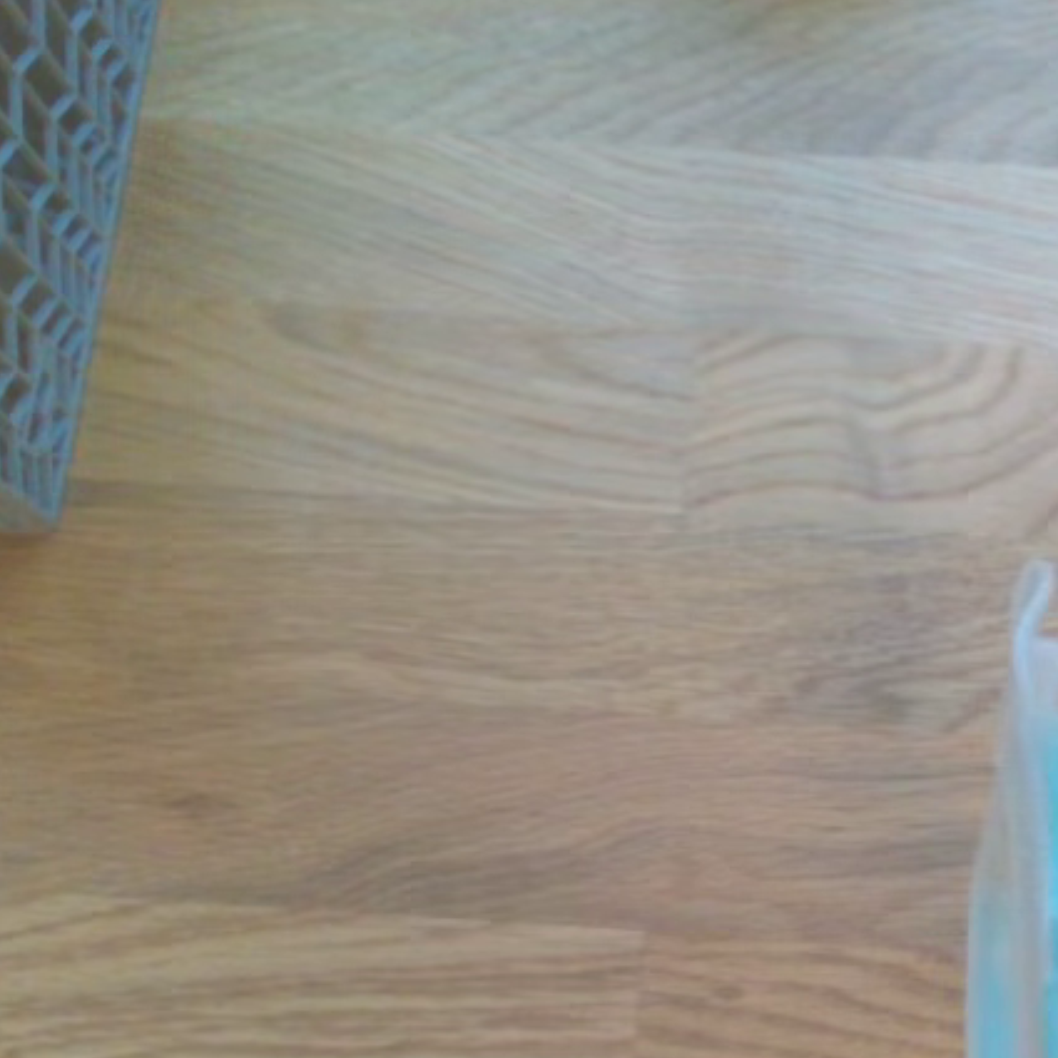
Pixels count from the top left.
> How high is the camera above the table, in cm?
about 35.5 cm
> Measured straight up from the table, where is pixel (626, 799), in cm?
about 0.0 cm
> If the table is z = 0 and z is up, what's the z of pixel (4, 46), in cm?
about 6.5 cm
